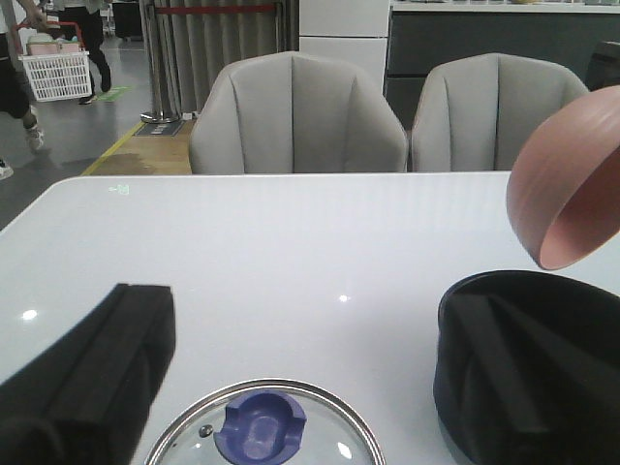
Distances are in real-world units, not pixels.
Straight-line distance, pixel (53,420) to pixel (449,257): 60.2cm.
Looking through the camera, pixel (123,356) is about 7.7cm away.
In this image, the depth of pixel (397,448) is roughly 36.4cm.
Pixel (428,295) is at a depth of 54.1cm.
Depth comparison of pixel (53,420) and pixel (449,257): the farther is pixel (449,257).
Seen from the camera, pixel (111,285) lies at a depth of 55.4cm.
Pixel (363,301) sits 53.0cm from the camera.
